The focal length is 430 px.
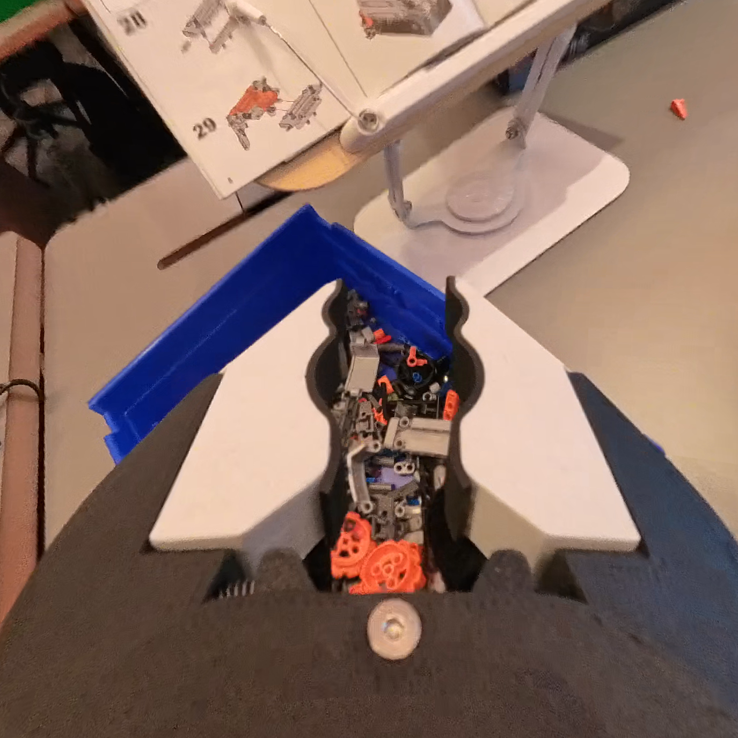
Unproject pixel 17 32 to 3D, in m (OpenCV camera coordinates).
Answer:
(-0.973, -0.947, 1.182)

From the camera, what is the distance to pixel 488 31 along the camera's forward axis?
0.728ft

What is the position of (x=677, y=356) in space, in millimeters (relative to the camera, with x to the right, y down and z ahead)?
(219, -12, 292)

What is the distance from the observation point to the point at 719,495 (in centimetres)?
25.8

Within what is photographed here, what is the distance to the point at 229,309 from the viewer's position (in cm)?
33.6

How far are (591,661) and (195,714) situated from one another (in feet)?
0.135

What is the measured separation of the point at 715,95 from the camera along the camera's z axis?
35.6 centimetres

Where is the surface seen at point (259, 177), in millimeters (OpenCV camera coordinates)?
(-62, -111, 241)

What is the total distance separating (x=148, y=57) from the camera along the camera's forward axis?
219mm

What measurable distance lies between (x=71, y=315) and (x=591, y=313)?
558mm

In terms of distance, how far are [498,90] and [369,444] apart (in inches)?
16.27

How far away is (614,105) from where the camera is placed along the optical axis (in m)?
0.388

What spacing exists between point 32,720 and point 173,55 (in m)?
0.272

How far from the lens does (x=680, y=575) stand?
58 mm

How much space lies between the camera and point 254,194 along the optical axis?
50.8 centimetres

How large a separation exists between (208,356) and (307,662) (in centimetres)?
32.4

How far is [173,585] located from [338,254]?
12.06 inches

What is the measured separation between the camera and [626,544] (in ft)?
0.203
